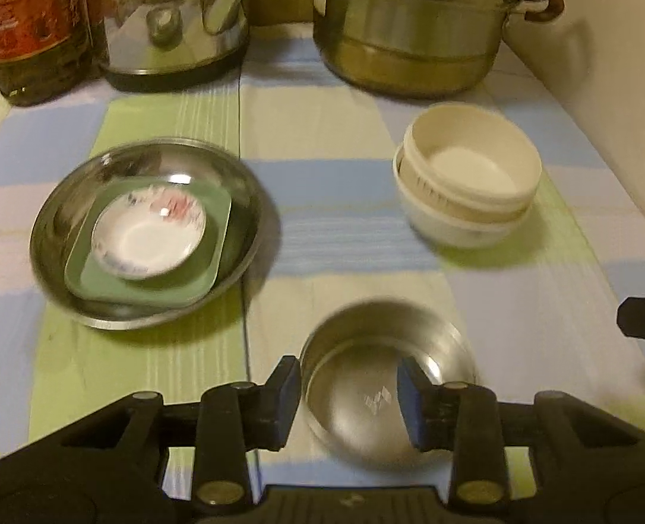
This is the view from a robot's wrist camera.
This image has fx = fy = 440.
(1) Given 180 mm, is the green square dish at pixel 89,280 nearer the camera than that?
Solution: no
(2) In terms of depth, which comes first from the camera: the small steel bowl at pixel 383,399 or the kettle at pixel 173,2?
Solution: the small steel bowl
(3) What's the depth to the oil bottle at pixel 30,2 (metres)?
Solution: approx. 0.385 m
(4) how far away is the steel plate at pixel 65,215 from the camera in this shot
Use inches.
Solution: approx. 14.1 in
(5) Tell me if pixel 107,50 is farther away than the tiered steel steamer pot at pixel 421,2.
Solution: yes
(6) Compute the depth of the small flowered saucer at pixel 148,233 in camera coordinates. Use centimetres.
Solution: approx. 37.8 cm
